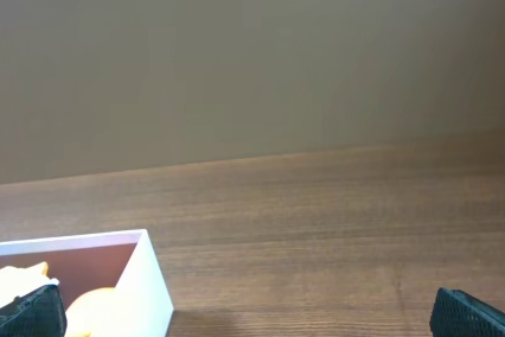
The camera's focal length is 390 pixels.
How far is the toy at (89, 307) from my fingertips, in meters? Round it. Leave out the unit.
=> 0.25
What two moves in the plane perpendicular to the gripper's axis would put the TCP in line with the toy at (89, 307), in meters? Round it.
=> left 0.13 / down 0.15
